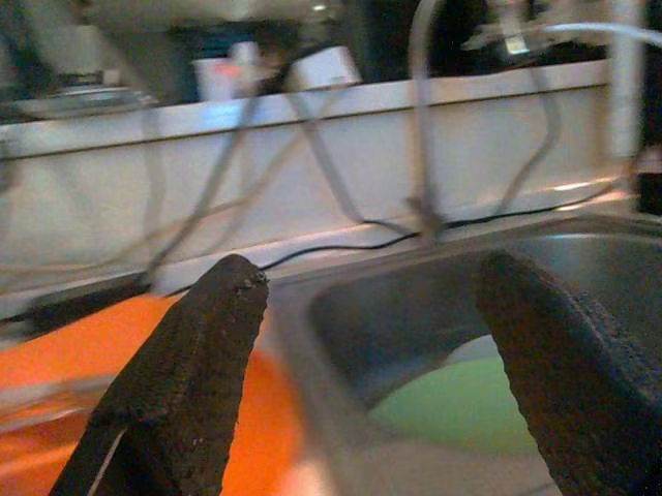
- Which would the camera see as farther away: the point at (283, 362) or the point at (299, 107)?
- the point at (299, 107)
- How far apart are the point at (395, 451) and the point at (100, 179) in real space, point to point?
- 49.4 cm
- From the camera, how far is the point at (52, 214)?
- 53.4 cm
- I need to know which is nearer the camera, the point at (395, 451) or the point at (210, 468).
- the point at (210, 468)
- What's the camera's distance to the point at (253, 188)?
- 58.1 cm
- is the point at (100, 179) further away than 40 cm from cam
- yes
- How far are the point at (210, 468) and the point at (253, 188) from each other?
- 53.2 cm
